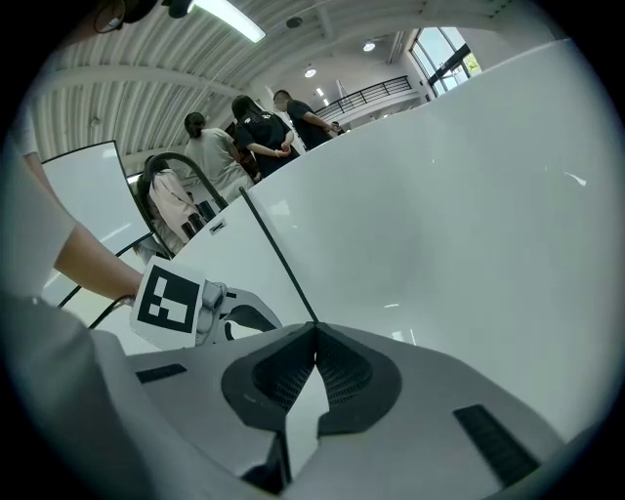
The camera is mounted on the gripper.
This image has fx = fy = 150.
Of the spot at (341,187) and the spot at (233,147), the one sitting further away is the spot at (233,147).
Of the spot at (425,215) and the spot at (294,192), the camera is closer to the spot at (425,215).
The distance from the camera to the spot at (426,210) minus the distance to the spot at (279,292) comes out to -19.5 cm.
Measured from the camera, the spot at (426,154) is 23.9 cm away.
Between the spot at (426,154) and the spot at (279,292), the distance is 55.3 cm.
